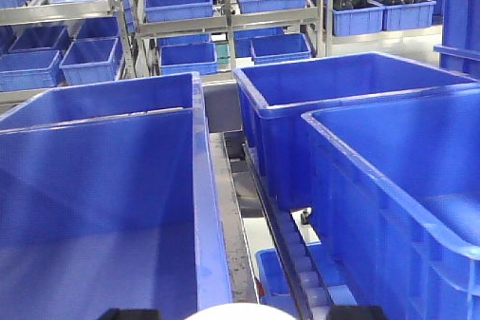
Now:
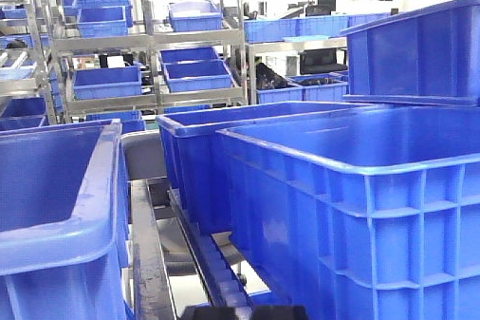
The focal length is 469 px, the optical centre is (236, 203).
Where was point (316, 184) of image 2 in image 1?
[414, 234]
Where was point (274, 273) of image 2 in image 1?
[355, 275]
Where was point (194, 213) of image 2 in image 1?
[274, 187]
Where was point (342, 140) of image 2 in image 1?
[433, 122]
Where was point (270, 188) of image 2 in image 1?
[360, 203]
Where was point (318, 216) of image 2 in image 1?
[412, 263]
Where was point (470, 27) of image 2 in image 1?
out of view
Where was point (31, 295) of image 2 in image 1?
out of view
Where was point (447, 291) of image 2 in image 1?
out of view
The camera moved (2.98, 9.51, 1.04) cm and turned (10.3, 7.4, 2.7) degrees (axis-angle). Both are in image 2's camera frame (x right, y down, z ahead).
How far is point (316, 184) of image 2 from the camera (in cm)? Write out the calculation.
In image 1: (414, 234)
Lens distortion: small
With the camera's turn undone = (414, 234) rotated by (-10.3, -7.4, -2.7) degrees = (354, 311)
Disparity in y = 311 - 184 = 127 px
Pixels from centre = 311 - 203 = 108 px
Depth = (focal length * move down - pixels from centre * move ahead) / disparity = (469 * 9.51 - 108 * 1.04) / 127 = (4460.19 - 112.32) / 127 = 4347.87 / 127 = 34.2 cm
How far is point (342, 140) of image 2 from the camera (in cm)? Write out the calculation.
In image 1: (433, 122)
Lens distortion: small
With the camera's turn undone = (433, 122) rotated by (-10.3, -7.4, -2.7) degrees = (361, 202)
Disparity in y = 202 - 140 = 62 px
Pixels from centre = 202 - 203 = -1 px
Depth = (focal length * move down - pixels from centre * move ahead) / disparity = (469 * 9.51 - (-1) * 1.04) / 62 = (4460.19 - (-1.04)) / 62 = 4461.23 / 62 = 72.0 cm
